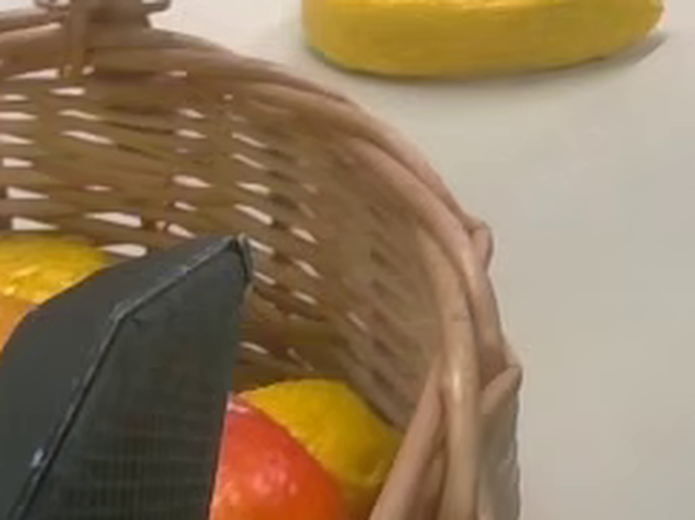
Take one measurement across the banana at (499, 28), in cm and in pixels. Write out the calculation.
Real size ~ 13.6 cm
Edges: (305, 26), (650, 30)
Size in the image = sqrt((650 - 305)**2 + (30 - 26)**2) = 345 px
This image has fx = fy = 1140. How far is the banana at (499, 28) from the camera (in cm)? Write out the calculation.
Depth = focal length * real size / size in the image = 1140 * 13.6 / 345 = 44.9 cm
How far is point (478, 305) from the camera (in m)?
0.17
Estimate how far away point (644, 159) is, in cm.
39.6
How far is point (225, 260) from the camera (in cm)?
9.6
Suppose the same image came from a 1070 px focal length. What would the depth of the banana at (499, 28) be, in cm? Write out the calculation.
Depth = focal length * real size / size in the image = 1070 * 13.6 / 345 = 42.2 cm
